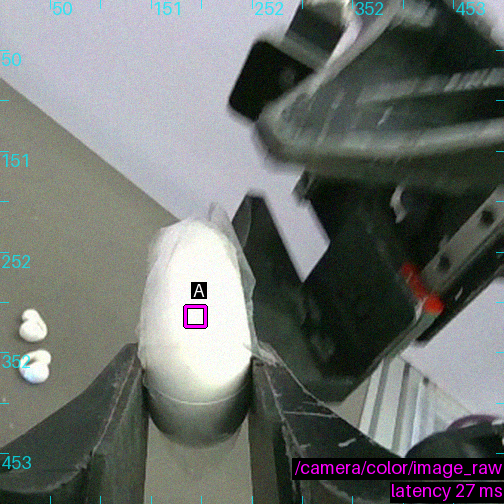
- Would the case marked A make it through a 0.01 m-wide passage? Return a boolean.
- False
